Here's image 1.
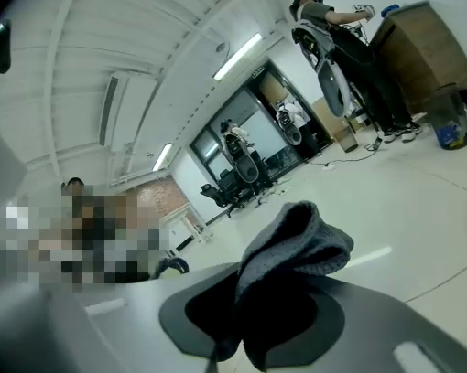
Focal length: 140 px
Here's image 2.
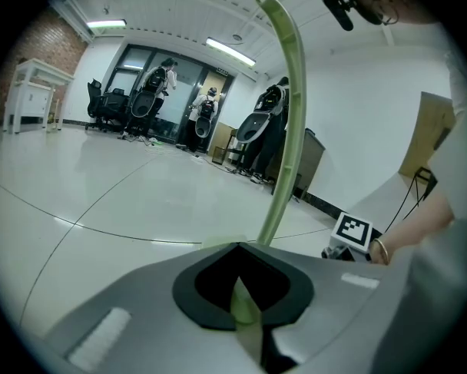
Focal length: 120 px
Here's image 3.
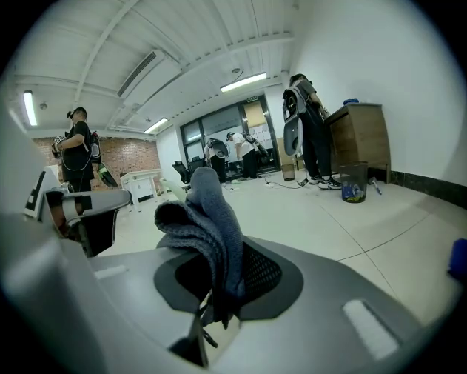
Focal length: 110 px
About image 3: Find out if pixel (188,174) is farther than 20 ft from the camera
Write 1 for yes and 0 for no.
0
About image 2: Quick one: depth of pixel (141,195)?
1.0 ft
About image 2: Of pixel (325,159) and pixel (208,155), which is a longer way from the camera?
pixel (208,155)
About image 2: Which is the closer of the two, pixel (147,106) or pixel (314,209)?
pixel (314,209)
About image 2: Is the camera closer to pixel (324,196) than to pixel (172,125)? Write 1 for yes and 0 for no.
1
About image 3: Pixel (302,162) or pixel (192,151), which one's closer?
pixel (302,162)
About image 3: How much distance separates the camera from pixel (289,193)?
3.7 ft
